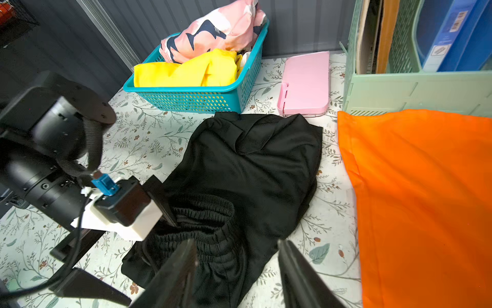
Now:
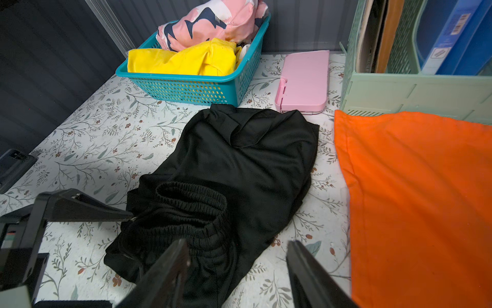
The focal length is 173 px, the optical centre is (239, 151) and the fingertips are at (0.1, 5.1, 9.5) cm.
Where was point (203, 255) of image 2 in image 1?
[213, 260]
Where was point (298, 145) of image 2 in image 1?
[302, 148]
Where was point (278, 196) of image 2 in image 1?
[285, 201]
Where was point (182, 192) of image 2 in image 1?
[191, 202]
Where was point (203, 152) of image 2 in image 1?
[210, 160]
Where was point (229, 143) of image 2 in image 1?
[234, 150]
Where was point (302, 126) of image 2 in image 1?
[305, 129]
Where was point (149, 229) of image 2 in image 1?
[163, 236]
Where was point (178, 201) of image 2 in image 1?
[188, 210]
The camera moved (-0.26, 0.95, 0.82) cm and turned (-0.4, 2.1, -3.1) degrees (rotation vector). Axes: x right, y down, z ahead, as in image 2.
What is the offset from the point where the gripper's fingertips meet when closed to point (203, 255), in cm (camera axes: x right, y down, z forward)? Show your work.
Match in image 1: (213, 260)
Lens distortion: small
Corrected for the turn = (213, 260) rotated by (0.4, -2.1, 3.1) degrees = (201, 257)
Disparity in x = 201 − 203 = -2 px, too small to triangulate
Estimated depth ≈ 23.4 cm
Right of the camera ≈ -4.9 cm
Down from the camera ≈ 13.1 cm
Offset = (right, down, depth) − fingertips = (-4.9, 13.1, 23.4) − (0.1, 5.1, 9.5) = (-5.0, 8.0, 13.9) cm
If I closed now, would that point be between the fingertips? no
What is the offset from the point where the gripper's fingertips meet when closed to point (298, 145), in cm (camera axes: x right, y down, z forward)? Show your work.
Match in image 1: (302, 148)
Lens distortion: small
Corrected for the turn = (302, 148) rotated by (0.4, -2.1, 3.1) degrees = (295, 150)
Disparity in y = 150 − 145 = 5 px, too small to triangulate
Estimated depth ≈ 30.3 cm
Right of the camera ≈ 10.5 cm
Down from the camera ≈ -1.0 cm
Offset = (right, down, depth) − fingertips = (10.5, -1.0, 30.3) − (0.1, 5.1, 9.5) = (10.4, -6.1, 20.8) cm
If I closed now, would that point be between the fingertips? no
